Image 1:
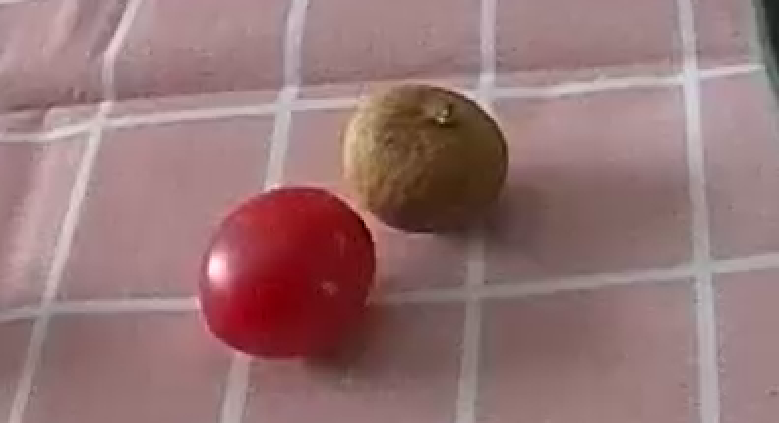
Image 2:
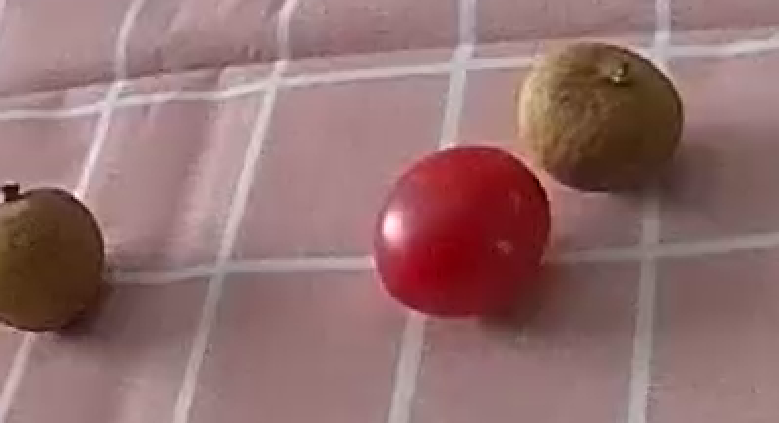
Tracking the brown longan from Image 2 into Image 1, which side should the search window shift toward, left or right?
left
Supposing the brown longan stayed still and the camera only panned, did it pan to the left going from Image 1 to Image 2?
yes
